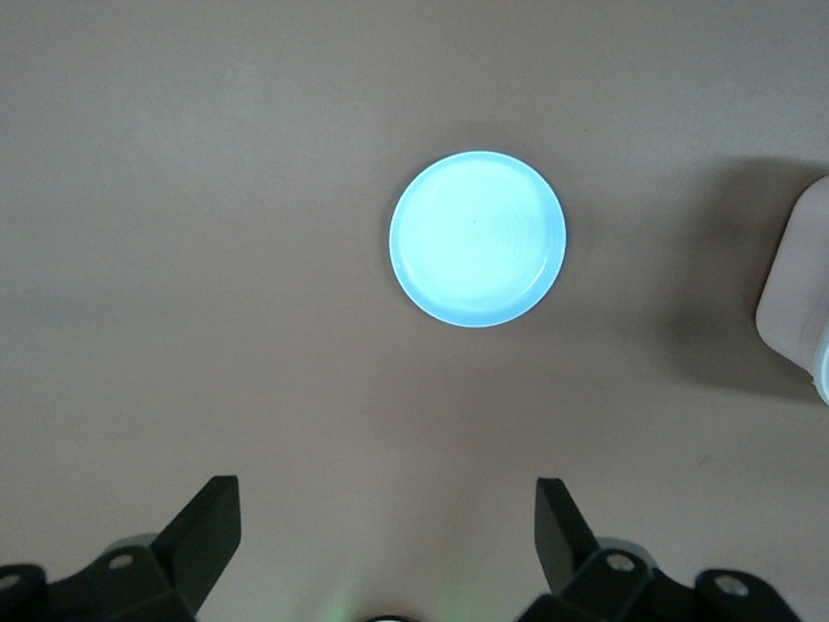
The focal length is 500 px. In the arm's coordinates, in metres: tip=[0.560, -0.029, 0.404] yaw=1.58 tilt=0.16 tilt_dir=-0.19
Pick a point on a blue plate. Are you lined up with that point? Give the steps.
Blue plate: at (479, 232)
Spot straight below the gripper: (419, 285)
Error right in the picture ≈ 0.066 m
Error up in the picture ≈ 0.056 m
Picture right, in the arm's axes = (cos(yaw), sin(yaw)) = (cos(1.58), sin(1.58)) = (-0.009, 1.000)
Picture up, in the arm's axes = (-sin(yaw), cos(yaw)) = (-1.000, -0.009)
Move = error right × picture right + error up × picture up = 0.066 × (-0.009, 1.000) + 0.056 × (-1.000, -0.009) = (-0.057, 0.065) m
Goal = tip + move = (0.560, -0.029) + (-0.057, 0.065) = (0.503, 0.036) m
Length of the move = √((-0.057)² + 0.065²) = 0.086 m
Lined up (within 0.02 m)? 0.086 ≥ 0.02, so no
